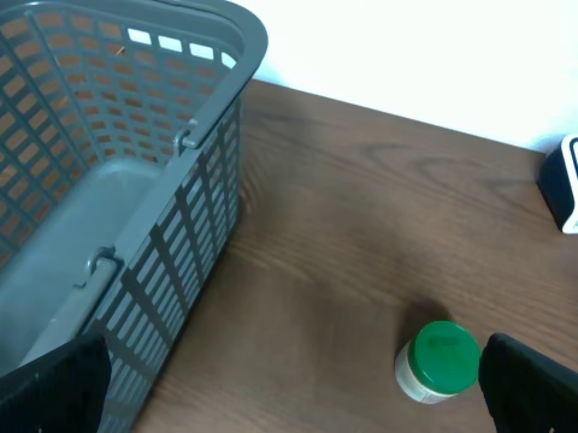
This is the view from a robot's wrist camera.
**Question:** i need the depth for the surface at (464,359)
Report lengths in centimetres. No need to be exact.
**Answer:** About 37 centimetres

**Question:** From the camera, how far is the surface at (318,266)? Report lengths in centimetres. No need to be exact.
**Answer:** About 52 centimetres

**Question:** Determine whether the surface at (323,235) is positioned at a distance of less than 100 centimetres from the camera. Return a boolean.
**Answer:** True

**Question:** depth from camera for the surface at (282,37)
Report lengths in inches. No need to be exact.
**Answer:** About 25 inches

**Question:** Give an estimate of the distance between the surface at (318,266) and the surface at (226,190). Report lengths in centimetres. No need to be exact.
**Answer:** About 17 centimetres

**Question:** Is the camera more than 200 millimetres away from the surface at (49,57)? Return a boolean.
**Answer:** True

